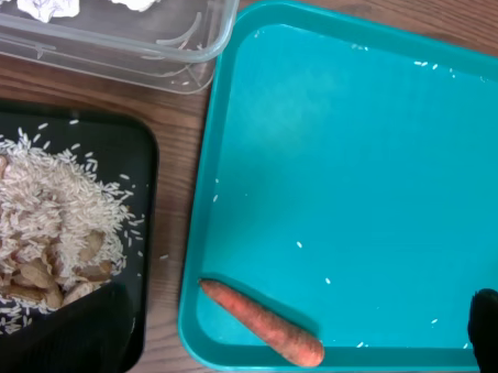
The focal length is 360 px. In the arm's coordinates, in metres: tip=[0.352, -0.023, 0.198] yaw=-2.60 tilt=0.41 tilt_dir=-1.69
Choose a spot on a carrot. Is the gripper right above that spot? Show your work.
Carrot: pixel (290, 340)
Where the gripper would land: (237, 183)
Gap right in the picture ~ 0.040 m
Gap up in the picture ~ -0.130 m
Picture right, in the arm's axes = (cos(yaw), sin(yaw)) = (cos(-2.60), sin(-2.60)) = (-0.857, -0.516)
Picture up, in the arm's axes = (-sin(yaw), cos(yaw)) = (0.516, -0.857)
Move = gap right * picture right + gap up * picture up = 0.040 * (-0.857, -0.516) + (-0.130) * (0.516, -0.857) = (-0.101, 0.091) m
Goal = tip + move = (0.352, -0.023) + (-0.101, 0.091) = (0.251, 0.068) m
Distance to move = sqrt((-0.101)**2 + 0.091**2) = 0.136 m
Lined up (within 0.02 m)? 0.136 >= 0.02, so no
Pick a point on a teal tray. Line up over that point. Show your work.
Teal tray: pixel (397, 152)
Where the gripper would land: (237, 183)
Gap right in the picture ~ 0.142 m
Gap up in the picture ~ 0.024 m
Picture right, in the arm's axes = (cos(yaw), sin(yaw)) = (cos(-2.60), sin(-2.60)) = (-0.857, -0.516)
Picture up, in the arm's axes = (-sin(yaw), cos(yaw)) = (0.516, -0.857)
Move = gap right * picture right + gap up * picture up = 0.142 * (-0.857, -0.516) + 0.024 * (0.516, -0.857) = (-0.109, -0.094) m
Goal = tip + move = (0.352, -0.023) + (-0.109, -0.094) = (0.243, -0.117) m
Distance to move = sqrt((-0.109)**2 + (-0.094)**2) = 0.144 m
Lined up before moving (within 0.02 m)? 0.144 >= 0.02, so no
